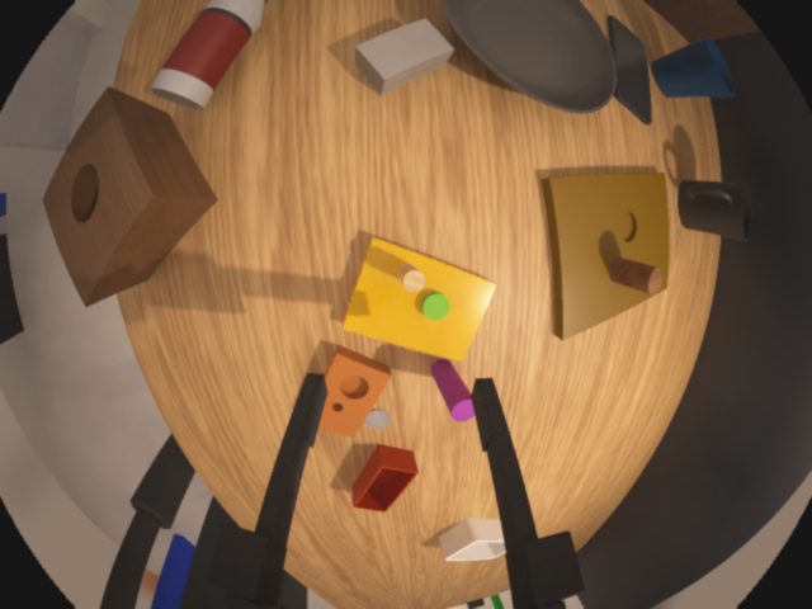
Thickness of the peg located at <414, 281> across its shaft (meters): 0.013
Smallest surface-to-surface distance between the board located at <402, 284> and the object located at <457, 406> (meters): 0.006
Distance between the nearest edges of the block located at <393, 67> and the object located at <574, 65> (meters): 0.009
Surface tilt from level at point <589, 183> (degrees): 0
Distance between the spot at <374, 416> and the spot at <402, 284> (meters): 0.127
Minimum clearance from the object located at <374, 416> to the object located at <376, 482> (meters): 0.022
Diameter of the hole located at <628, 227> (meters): 0.032
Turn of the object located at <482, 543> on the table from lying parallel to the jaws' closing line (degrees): 33
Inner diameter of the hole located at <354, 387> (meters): 0.023
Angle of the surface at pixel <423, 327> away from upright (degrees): 90
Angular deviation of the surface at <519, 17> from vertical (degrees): 90
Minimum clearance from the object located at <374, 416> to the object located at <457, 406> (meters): 0.055
